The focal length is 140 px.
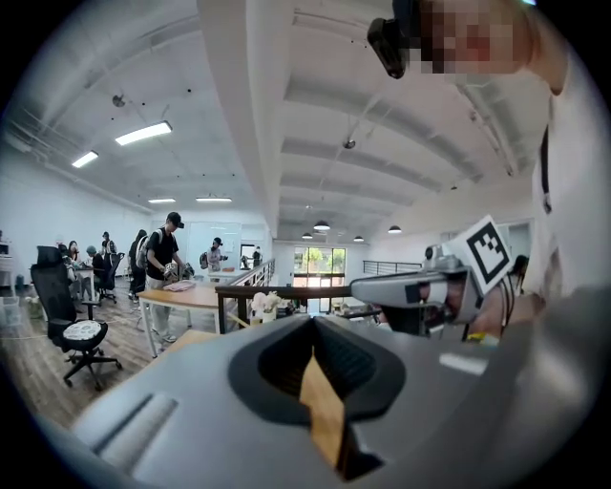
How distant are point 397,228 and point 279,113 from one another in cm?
513.9

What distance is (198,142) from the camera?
2.477 metres

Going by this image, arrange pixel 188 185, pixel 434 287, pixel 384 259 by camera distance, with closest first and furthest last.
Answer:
1. pixel 434 287
2. pixel 188 185
3. pixel 384 259

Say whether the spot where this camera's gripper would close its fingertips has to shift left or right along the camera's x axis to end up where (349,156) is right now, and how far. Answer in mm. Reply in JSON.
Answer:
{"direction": "right", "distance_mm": 1054}

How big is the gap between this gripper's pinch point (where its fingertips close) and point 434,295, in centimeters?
12.7

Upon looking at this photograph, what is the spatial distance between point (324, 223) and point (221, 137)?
11.897ft

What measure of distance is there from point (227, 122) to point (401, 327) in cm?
137.4

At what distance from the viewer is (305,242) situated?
6.455 metres

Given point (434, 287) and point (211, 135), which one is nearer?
point (434, 287)

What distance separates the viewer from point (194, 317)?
6.850ft

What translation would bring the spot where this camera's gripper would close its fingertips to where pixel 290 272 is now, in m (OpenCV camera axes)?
(-0.820, 1.248, 6.243)

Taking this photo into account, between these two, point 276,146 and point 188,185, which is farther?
point 188,185

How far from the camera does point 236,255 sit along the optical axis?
16.129 feet

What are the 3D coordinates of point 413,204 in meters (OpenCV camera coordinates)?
(4.402, -1.635, 5.147)

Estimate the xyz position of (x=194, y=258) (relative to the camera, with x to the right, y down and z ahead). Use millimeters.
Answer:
(-4204, 536, 4458)

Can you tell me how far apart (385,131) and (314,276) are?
5.729 m

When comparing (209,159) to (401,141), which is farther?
(209,159)

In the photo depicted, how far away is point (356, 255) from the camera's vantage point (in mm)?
6690

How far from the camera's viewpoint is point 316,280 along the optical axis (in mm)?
6379

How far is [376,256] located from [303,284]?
384.3 centimetres

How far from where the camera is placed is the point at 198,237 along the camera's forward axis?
4.595m

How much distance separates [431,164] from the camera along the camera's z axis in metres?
3.014

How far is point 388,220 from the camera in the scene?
6.262m

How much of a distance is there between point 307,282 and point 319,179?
4.300 m

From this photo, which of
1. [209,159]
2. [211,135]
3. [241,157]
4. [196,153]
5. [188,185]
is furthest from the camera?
[188,185]

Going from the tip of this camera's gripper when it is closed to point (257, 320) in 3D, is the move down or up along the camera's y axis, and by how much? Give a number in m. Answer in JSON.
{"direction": "down", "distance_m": 0.125}

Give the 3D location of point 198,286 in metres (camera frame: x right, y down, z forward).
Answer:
(-1.473, 0.564, 1.599)
